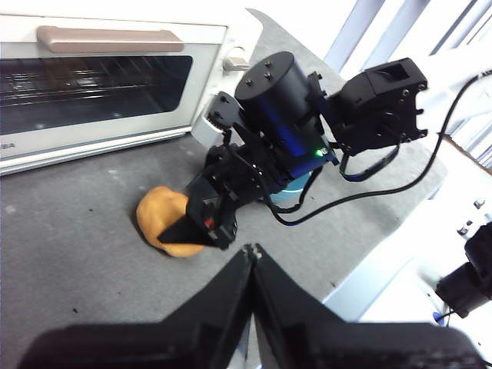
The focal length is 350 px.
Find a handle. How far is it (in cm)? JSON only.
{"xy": [60, 40], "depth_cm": 28.8}
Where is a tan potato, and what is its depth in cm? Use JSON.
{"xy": [163, 205], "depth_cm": 39.5}
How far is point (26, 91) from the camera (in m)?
0.33
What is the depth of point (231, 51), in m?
0.46
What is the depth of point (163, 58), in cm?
40.8
